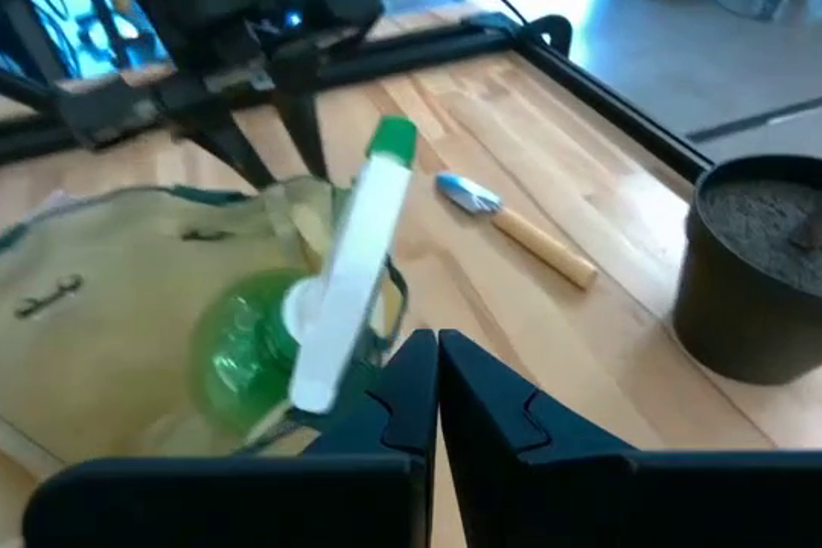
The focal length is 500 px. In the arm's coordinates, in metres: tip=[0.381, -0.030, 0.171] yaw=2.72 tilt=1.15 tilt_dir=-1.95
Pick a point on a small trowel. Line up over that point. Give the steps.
Small trowel: at (469, 195)
Where the gripper would land: below the picture
Offset right in the picture ≈ 0.033 m
Offset up in the picture ≈ 0.281 m
Picture right, in the arm's axes = (cos(yaw), sin(yaw)) = (cos(2.72), sin(2.72)) = (-0.912, 0.409)
Picture up, in the arm's axes = (-sin(yaw), cos(yaw)) = (-0.409, -0.912)
Move = offset right × picture right + offset up × picture up = 0.033 × (-0.912, 0.409) + 0.281 × (-0.409, -0.912) = (-0.145, -0.243) m
New position = tip + move = (0.381, -0.030) + (-0.145, -0.243) = (0.236, -0.273) m
Distance to move = √((-0.145)² + (-0.243)²) = 0.283 m
Lined up to begin with (within 0.02 m)? 0.283 ≥ 0.02, so no
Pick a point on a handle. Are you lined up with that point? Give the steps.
Handle: at (560, 258)
Where the gripper would land: below the picture
Offset right in the picture ≈ 0.091 m
Offset up in the picture ≈ 0.200 m
Picture right, in the arm's axes = (cos(yaw), sin(yaw)) = (cos(2.72), sin(2.72)) = (-0.912, 0.409)
Picture up, in the arm's axes = (-sin(yaw), cos(yaw)) = (-0.409, -0.912)
Move = offset right × picture right + offset up × picture up = 0.091 × (-0.912, 0.409) + 0.200 × (-0.409, -0.912) = (-0.165, -0.145) m
New position = tip + move = (0.381, -0.030) + (-0.165, -0.145) = (0.216, -0.175) m
Distance to move = √((-0.165)² + (-0.145)²) = 0.220 m
Lined up (within 0.02 m)? 0.220 ≥ 0.02, so no
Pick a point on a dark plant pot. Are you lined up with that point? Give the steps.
Dark plant pot: at (760, 329)
Where the gripper would land: below the picture
Offset right in the picture ≈ 0.166 m
Offset up in the picture ≈ 0.096 m
Picture right, in the arm's axes = (cos(yaw), sin(yaw)) = (cos(2.72), sin(2.72)) = (-0.912, 0.409)
Picture up, in the arm's axes = (-sin(yaw), cos(yaw)) = (-0.409, -0.912)
Move = offset right × picture right + offset up × picture up = 0.166 × (-0.912, 0.409) + 0.096 × (-0.409, -0.912) = (-0.191, -0.020) m
New position = tip + move = (0.381, -0.030) + (-0.191, -0.020) = (0.190, -0.050) m
Distance to move = √((-0.191)² + (-0.020)²) = 0.192 m
Lined up (within 0.02 m)? 0.192 ≥ 0.02, so no
